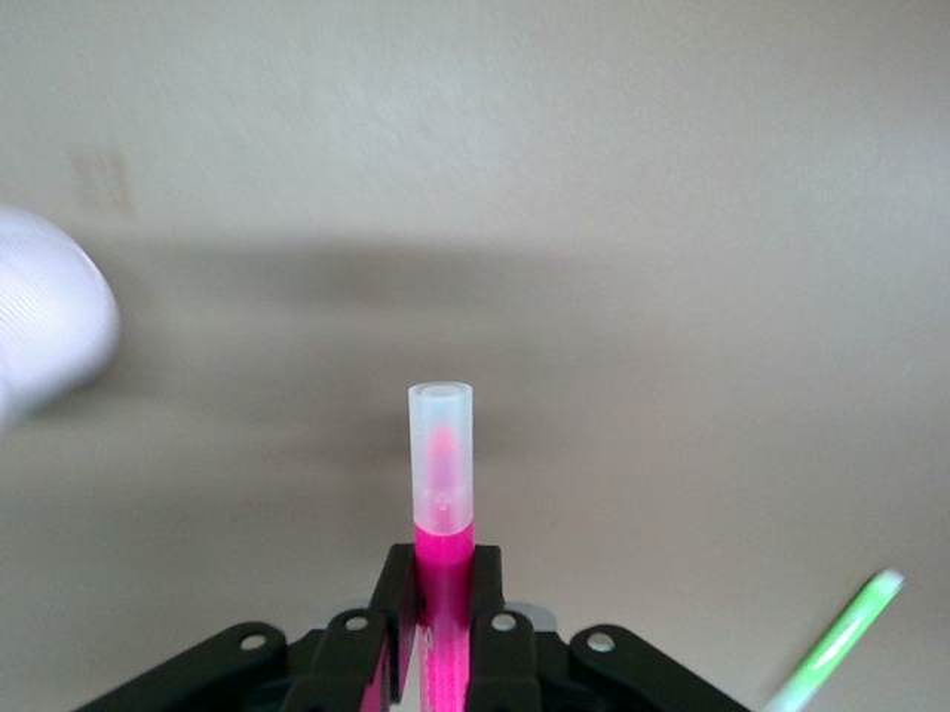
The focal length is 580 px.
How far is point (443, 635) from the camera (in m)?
0.147
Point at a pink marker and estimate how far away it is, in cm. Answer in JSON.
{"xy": [440, 407], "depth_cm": 13.7}
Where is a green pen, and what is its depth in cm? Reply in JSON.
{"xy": [879, 592], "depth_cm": 40.4}
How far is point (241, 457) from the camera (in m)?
0.313
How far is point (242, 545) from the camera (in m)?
0.328
